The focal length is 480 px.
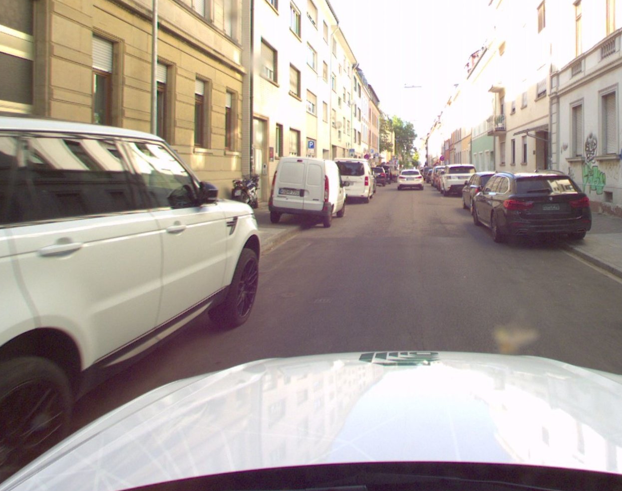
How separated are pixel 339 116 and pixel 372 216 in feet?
86.1

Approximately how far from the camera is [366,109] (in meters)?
63.4

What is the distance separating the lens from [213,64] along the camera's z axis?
48.7 ft

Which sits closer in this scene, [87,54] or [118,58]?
[87,54]

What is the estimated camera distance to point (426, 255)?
27.4 ft

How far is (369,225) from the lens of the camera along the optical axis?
12.8m

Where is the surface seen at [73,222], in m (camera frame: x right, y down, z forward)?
(-1.15, -0.13, 2.65)

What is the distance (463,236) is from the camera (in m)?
10.4

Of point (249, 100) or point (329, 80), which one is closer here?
point (249, 100)

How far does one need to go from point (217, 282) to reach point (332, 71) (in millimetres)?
33543

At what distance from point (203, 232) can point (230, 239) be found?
619 millimetres

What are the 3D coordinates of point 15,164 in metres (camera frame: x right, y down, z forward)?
(-1.31, -0.38, 2.42)

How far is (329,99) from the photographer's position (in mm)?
34864

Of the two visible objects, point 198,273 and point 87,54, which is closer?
point 198,273

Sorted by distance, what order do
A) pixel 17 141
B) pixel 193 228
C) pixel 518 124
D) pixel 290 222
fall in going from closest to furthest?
pixel 17 141
pixel 193 228
pixel 290 222
pixel 518 124

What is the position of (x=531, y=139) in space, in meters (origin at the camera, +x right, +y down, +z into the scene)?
(10.73, -4.98, 21.70)

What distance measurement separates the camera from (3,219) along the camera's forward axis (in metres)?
2.25

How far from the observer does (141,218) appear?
321cm

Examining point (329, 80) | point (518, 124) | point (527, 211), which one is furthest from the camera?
point (329, 80)

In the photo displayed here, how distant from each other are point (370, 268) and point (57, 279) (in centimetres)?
534

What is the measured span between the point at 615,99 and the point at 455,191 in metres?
13.2

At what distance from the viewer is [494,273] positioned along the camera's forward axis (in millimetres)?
6836

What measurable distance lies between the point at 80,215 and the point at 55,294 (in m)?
0.40
